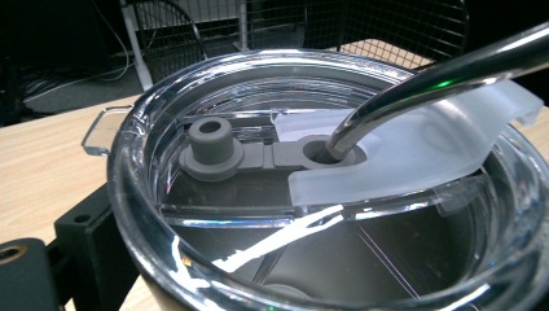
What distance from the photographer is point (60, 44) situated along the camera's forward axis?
1513 mm

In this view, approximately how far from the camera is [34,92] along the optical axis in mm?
1626

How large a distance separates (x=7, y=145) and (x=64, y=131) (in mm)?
60

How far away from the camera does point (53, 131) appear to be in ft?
1.188

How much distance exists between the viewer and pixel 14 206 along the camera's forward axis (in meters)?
0.274

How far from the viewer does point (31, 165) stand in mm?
317

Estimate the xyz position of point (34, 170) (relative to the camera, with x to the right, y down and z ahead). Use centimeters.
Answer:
(-26.8, 1.6, 31.1)

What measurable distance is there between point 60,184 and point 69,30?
1604mm

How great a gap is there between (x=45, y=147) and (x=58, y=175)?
0.206 ft

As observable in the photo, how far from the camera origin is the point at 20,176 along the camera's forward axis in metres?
0.303

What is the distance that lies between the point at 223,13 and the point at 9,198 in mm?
2059

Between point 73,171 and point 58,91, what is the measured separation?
1.754m

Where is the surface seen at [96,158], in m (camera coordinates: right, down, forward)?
(-0.209, 0.003, 0.328)

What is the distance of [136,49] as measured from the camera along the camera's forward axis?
1.796 meters

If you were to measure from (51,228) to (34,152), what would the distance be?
0.132m

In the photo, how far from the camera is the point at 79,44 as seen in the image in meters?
1.523

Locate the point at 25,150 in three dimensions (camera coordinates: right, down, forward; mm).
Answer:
(-298, -6, 333)

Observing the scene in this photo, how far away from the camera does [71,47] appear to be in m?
1.526
